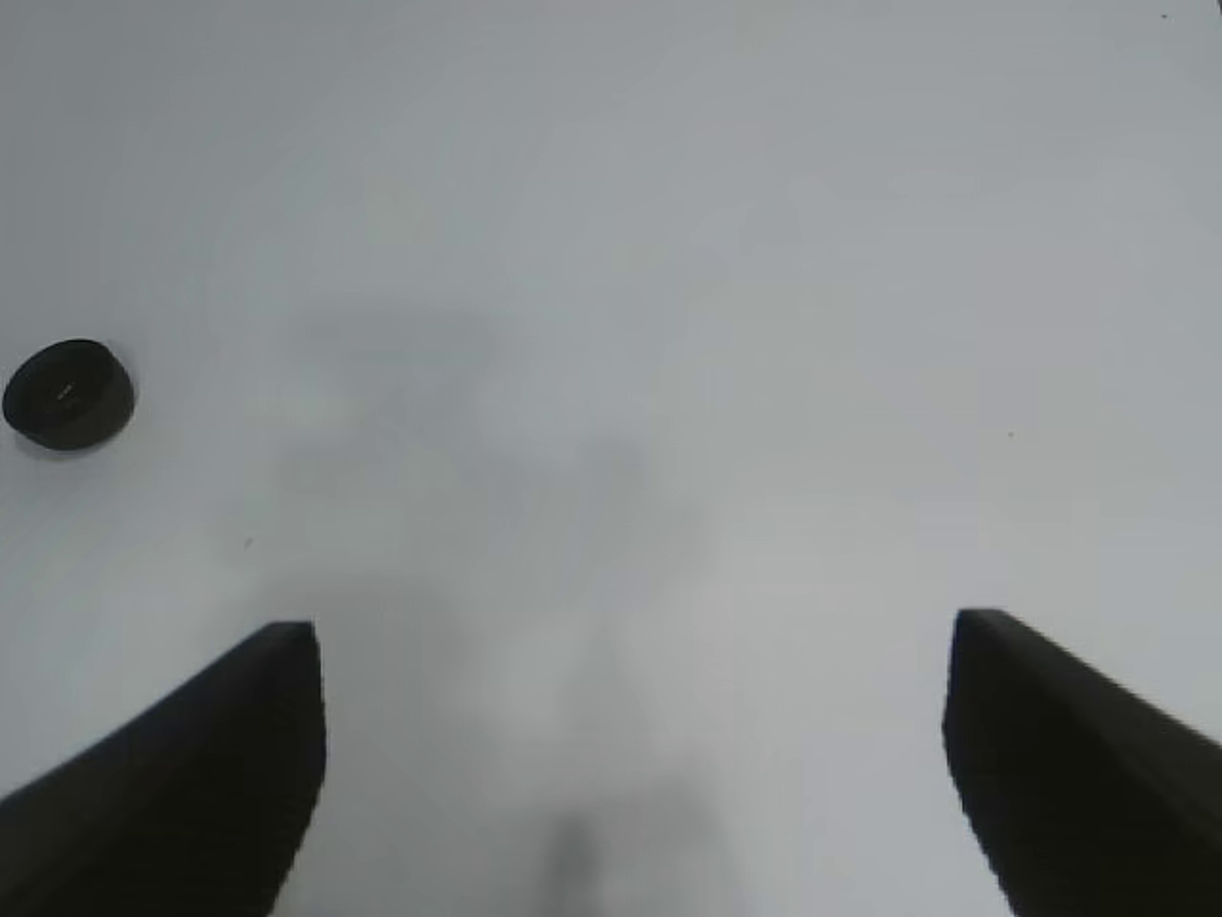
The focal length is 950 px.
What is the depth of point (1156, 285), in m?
0.414
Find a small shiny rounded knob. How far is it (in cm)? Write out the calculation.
Location: (69, 396)
Opposite edges: (34, 355), (102, 440)
Span in pixels = √((102 - 34)² + (440 - 355)²) = 109 px
Actual span ≈ 4.4 cm
Distance = focal length × actual span / span in pixels = 950 × 4.4 / 109 = 38.3 cm
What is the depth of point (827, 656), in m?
0.341
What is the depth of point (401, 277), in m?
0.435
